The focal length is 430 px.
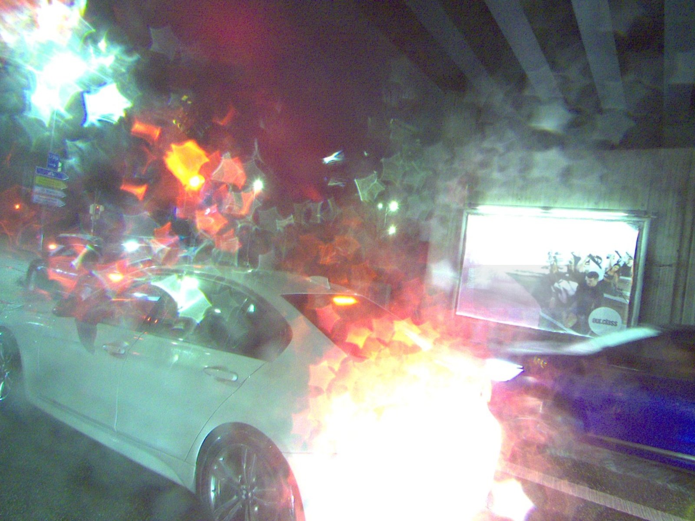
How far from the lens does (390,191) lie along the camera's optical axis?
36.4m

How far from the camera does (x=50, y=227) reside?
44841 millimetres

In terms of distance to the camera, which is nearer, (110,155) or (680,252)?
(680,252)

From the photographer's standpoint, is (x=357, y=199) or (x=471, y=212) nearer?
(x=471, y=212)

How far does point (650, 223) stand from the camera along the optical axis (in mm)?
9201

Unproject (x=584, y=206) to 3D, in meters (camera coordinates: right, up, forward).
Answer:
(5.33, 1.16, 9.87)

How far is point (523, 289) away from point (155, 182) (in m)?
40.7

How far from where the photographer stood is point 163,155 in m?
62.5

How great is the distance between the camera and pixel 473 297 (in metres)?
10.7

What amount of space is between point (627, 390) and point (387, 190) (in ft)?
108

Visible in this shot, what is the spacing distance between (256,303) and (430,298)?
927 cm

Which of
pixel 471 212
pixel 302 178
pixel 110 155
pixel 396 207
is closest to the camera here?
pixel 471 212

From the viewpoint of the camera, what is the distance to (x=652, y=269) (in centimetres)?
919

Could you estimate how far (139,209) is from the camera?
1621 inches

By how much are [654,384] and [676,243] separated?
6.58m

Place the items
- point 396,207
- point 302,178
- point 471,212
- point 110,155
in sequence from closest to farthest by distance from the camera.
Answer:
point 471,212
point 302,178
point 396,207
point 110,155

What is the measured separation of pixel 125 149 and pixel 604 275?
59.5m

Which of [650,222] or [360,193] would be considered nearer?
[650,222]

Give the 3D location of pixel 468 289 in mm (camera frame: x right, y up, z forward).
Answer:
(3023, -704, 10801)

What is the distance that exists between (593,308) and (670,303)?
139cm

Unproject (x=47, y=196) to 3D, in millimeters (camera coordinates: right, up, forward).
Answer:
(-17084, 3478, 24023)

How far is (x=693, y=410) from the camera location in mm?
3849

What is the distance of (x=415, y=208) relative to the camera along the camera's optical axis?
37.9 m
